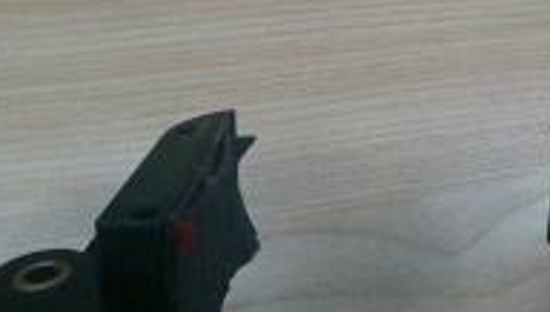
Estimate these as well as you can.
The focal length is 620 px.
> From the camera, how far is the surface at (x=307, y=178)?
14.2 cm
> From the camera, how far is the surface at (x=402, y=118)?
15.2 cm
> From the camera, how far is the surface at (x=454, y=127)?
15.1 cm
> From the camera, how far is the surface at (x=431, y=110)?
15.4 cm
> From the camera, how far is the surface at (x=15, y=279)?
7.0 cm
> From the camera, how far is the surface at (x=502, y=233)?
13.6 cm
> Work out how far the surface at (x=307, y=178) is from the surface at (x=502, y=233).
4.6 cm
